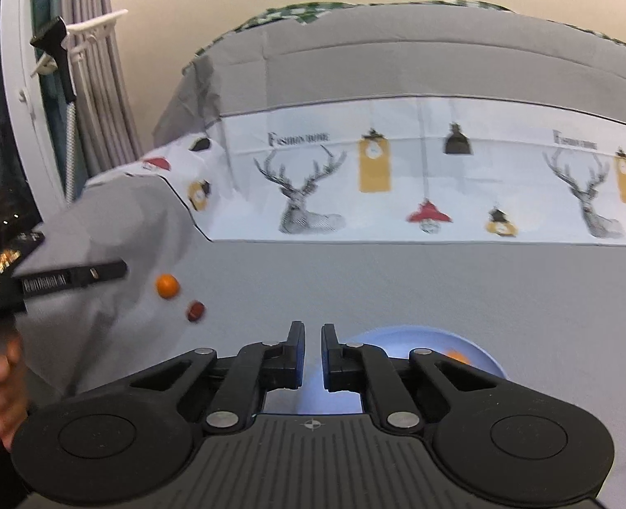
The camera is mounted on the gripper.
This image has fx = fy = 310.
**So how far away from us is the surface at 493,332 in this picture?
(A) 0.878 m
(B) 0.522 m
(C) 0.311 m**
C

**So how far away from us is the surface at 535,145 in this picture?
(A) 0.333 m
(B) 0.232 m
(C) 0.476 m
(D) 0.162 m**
C

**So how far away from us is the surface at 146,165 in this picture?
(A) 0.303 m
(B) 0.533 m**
B

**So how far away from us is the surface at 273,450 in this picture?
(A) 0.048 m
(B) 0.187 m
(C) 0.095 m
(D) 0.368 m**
A

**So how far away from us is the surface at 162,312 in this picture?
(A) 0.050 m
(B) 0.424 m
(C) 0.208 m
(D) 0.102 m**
B

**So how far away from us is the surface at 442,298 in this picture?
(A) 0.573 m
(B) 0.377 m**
B

